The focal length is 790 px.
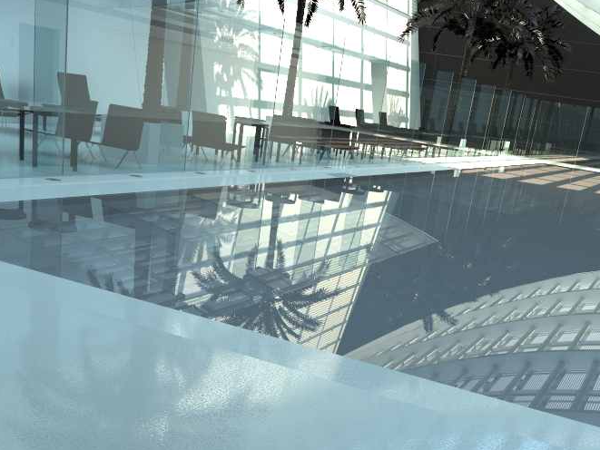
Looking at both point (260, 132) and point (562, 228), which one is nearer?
point (562, 228)

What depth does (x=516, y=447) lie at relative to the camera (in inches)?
144

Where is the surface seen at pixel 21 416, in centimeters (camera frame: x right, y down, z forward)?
(-118, 80, 327)

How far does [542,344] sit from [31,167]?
6.96 m

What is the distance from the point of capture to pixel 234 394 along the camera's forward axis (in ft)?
12.7

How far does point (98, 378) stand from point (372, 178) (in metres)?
14.0

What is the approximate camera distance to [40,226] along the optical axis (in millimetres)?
7539

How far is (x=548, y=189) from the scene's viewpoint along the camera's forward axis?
71.2ft

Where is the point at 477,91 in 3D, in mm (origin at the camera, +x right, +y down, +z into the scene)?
(6045, -4448, 28529)

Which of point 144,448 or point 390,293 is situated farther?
point 390,293

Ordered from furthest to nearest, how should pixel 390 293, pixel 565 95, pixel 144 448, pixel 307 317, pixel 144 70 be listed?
pixel 565 95 → pixel 144 70 → pixel 390 293 → pixel 307 317 → pixel 144 448

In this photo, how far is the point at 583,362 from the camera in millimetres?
5457

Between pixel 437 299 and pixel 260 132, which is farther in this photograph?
pixel 260 132

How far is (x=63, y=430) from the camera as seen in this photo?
319 centimetres

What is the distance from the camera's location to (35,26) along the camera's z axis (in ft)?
32.9

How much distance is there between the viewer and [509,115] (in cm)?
3398

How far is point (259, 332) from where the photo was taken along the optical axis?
5115 mm

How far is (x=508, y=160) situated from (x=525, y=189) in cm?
1451

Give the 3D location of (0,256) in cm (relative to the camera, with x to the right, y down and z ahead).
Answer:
(-231, 24, 619)

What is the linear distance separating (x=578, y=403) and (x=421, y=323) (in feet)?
5.14

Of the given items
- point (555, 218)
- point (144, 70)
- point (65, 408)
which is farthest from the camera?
point (555, 218)

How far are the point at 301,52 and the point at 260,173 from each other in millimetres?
2872

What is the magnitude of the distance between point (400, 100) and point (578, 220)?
26.2 ft
